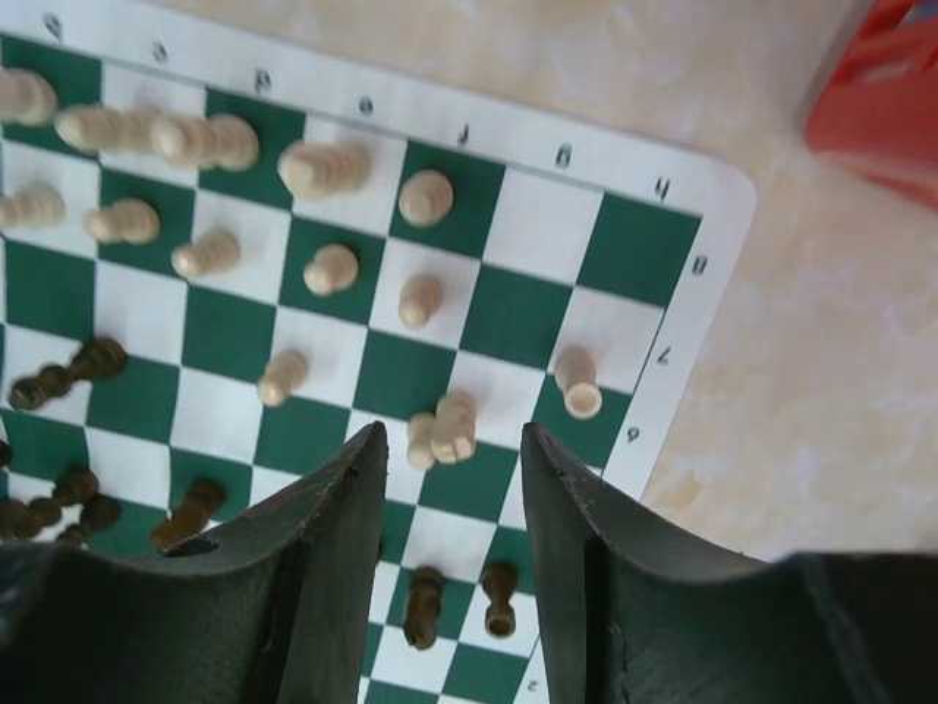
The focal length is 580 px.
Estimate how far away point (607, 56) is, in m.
0.196
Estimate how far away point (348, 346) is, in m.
0.234
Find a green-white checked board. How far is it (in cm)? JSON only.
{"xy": [588, 235], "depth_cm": 21.6}
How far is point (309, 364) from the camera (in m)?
0.237
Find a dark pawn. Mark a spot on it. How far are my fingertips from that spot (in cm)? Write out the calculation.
Where the fingertips would meet: at (454, 435), depth ≈ 14.9 cm
Dark pawn: at (103, 358), depth ≈ 22.9 cm
Ahead = object depth − fingertip depth = 22.9 − 14.9 = 8.0 cm
Right of the fingertips ≈ -14.3 cm
Down from the fingertips ≈ -1.9 cm
Total distance = √(ahead² + right² + down²) = √(8.0² + (-14.3)² + (-1.9)²) = 16.5 cm
